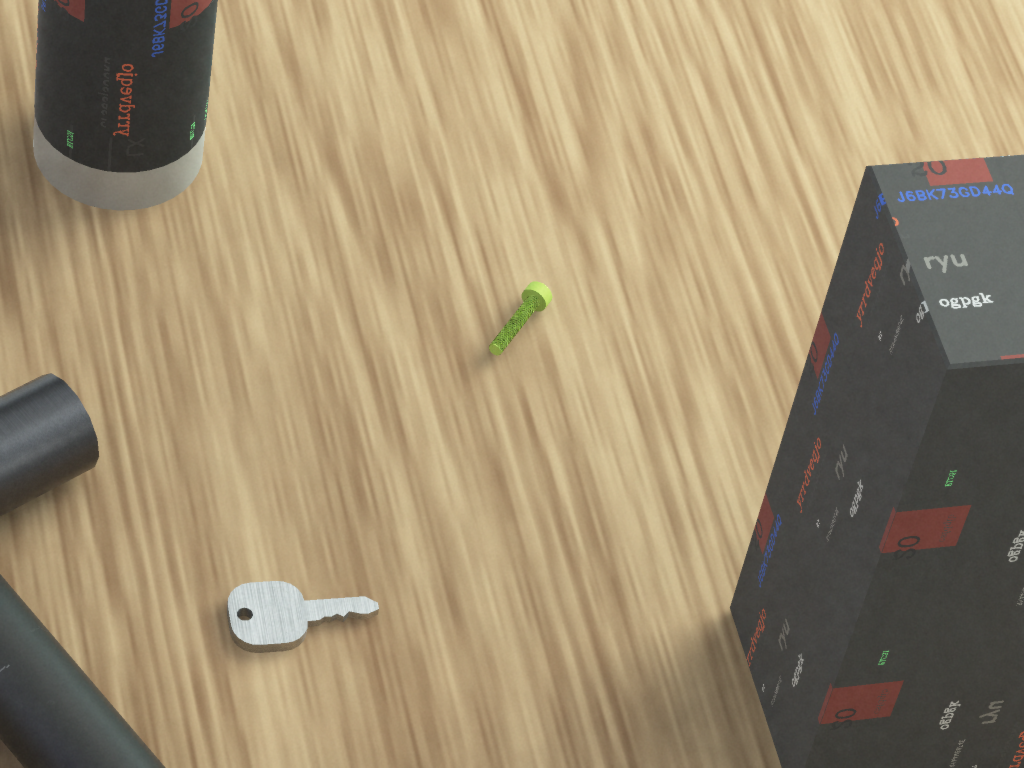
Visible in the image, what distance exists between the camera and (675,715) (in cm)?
83.3

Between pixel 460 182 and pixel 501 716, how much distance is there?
0.181m

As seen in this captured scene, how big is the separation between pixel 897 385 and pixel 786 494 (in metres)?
0.085

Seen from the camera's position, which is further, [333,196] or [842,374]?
[333,196]

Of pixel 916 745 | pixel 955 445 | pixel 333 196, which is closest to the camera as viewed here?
pixel 955 445

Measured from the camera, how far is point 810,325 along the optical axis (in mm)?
925

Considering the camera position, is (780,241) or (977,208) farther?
(780,241)

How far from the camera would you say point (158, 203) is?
3.021 ft

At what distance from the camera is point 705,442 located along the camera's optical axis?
0.892 metres

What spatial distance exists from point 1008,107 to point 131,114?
269mm

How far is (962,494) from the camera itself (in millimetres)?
734

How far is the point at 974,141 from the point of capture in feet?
3.220

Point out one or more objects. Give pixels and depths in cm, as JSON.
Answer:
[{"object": "key", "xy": [285, 615], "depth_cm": 83.2}]

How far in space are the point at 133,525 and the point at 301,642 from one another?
2.15 inches

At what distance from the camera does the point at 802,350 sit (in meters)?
0.918

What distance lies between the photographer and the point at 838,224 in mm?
952

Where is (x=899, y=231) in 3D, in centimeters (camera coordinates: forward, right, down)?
(72.1, 8.3, -3.3)

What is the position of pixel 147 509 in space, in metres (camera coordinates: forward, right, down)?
(0.852, -0.093, 0.032)
